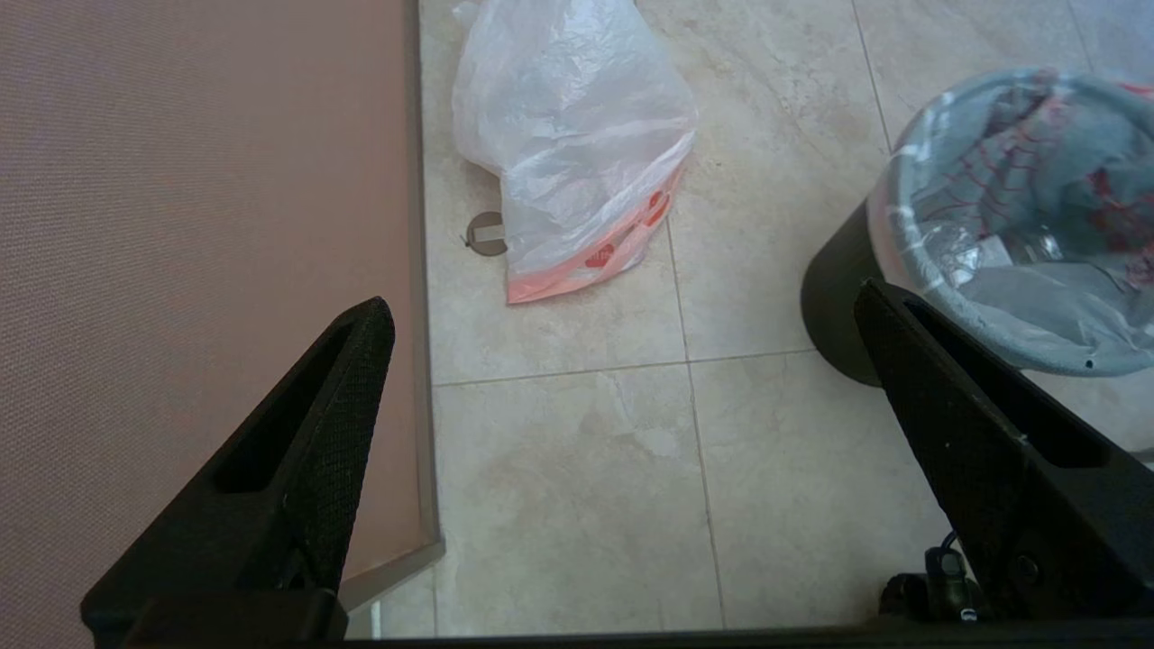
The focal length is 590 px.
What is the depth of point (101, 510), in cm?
26.1
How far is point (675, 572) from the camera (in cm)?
62.5
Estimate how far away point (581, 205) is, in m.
0.66
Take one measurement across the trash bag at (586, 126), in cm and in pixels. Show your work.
Actual size ~ 26.3 cm
Endpoints: (476, 163), (690, 92)
Size in the image = sqrt((690 - 476)**2 + (163 - 92)**2) = 225 px
